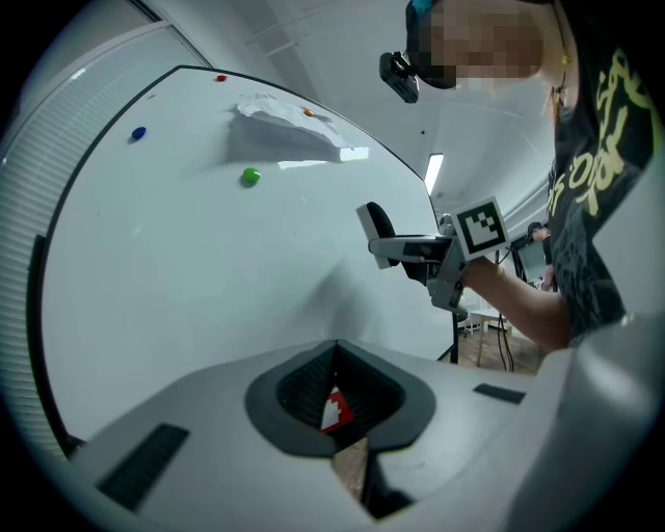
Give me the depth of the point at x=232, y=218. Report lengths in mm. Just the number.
197
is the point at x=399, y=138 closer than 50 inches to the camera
Nope.
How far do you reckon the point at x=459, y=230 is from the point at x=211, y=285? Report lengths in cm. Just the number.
30.8
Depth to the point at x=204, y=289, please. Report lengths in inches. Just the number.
6.4
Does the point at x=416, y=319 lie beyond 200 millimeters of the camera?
Yep.
